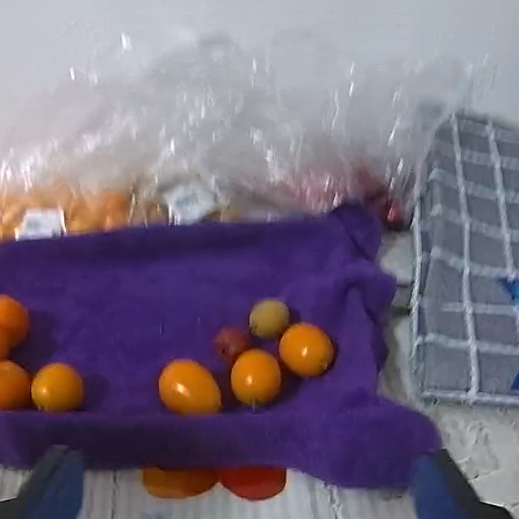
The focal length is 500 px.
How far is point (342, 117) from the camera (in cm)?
39.5
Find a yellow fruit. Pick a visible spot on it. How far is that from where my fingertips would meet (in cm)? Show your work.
Where the fingertips would meet: pixel (250, 459), depth ≈ 12.9 cm
Yellow fruit: pixel (254, 378), depth ≈ 29.7 cm
Ahead = object depth − fingertip depth = 29.7 − 12.9 = 16.8 cm
Right of the fingertips ≈ 0.4 cm
Down from the fingertips ≈ -0.2 cm
Straight-line distance = √(ahead² + right² + down²) = √(16.8² + 0.4² + (-0.2)²) = 16.8 cm
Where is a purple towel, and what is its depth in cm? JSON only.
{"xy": [118, 305], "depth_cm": 39.9}
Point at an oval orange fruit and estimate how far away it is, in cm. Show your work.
Position in the image: (186, 389)
Opposite edges: (158, 387), (218, 387)
Apparent span = 218 − 158 = 60 px
Real span ≈ 3.7 cm
Depth = focal length × real span / apparent span = 500 × 3.7 / 60 = 30.8 cm
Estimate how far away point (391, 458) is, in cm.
25.4
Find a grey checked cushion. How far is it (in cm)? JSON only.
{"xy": [508, 201], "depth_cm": 39.2}
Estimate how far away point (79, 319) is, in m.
0.389
